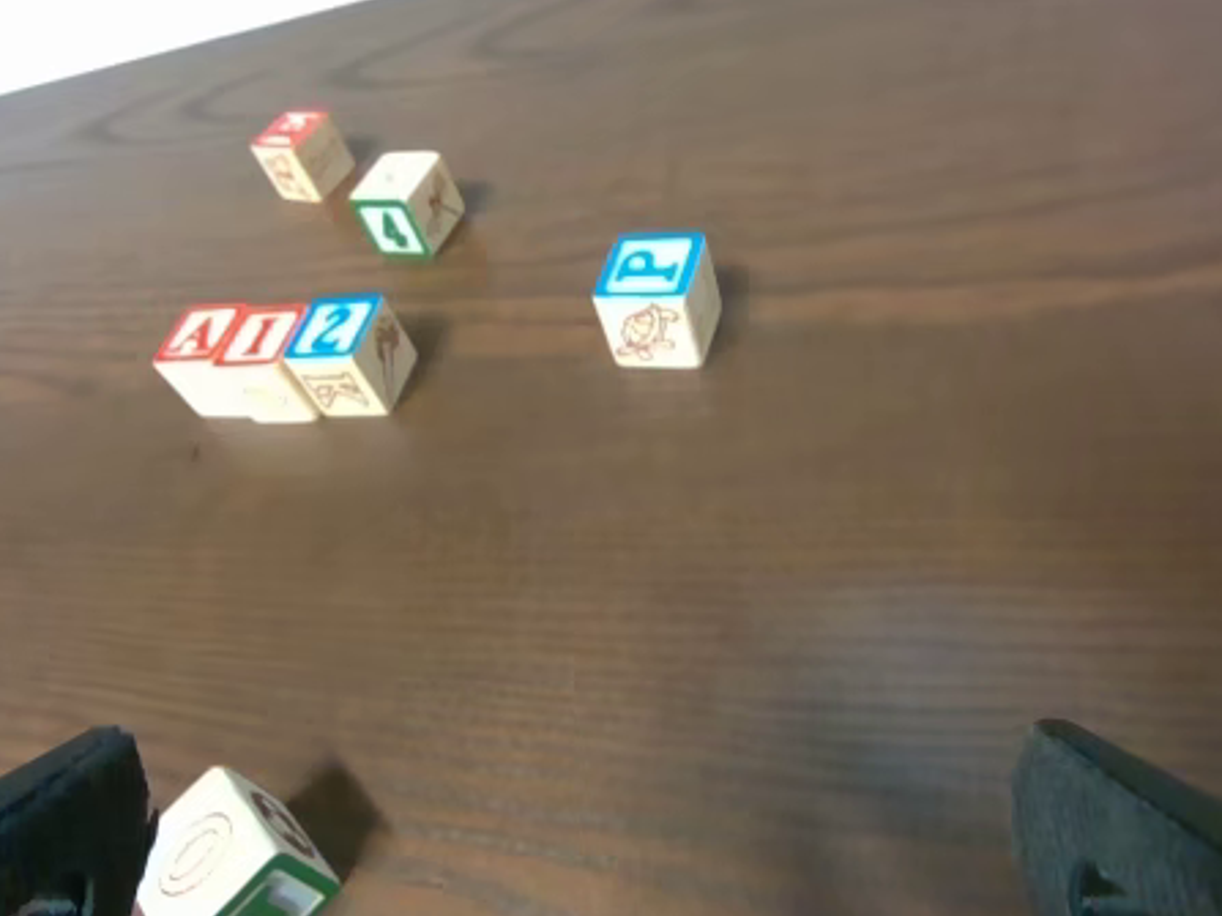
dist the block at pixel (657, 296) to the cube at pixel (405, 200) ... 0.131 m.
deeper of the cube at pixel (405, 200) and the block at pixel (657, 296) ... The cube.
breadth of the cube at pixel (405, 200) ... 0.039 m.
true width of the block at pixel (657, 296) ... 0.040 m.
